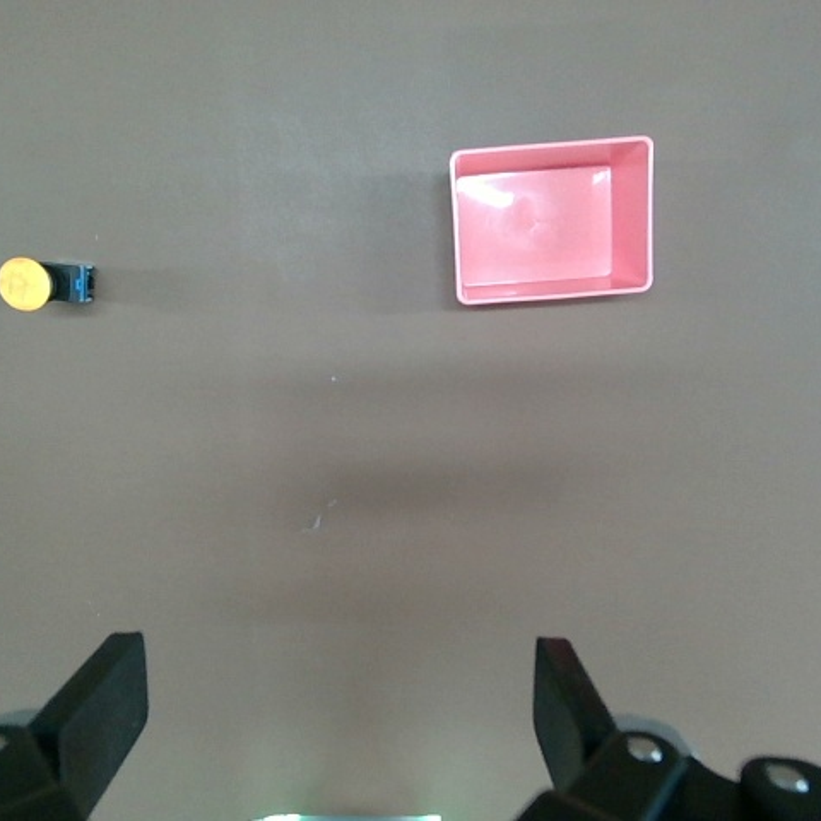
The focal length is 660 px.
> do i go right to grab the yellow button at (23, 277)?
nope
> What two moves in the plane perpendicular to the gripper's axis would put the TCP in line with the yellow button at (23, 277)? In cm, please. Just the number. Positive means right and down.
-26, -12
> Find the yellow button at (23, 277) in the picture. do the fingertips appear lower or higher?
lower
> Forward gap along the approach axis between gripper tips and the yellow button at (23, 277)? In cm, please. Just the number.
34
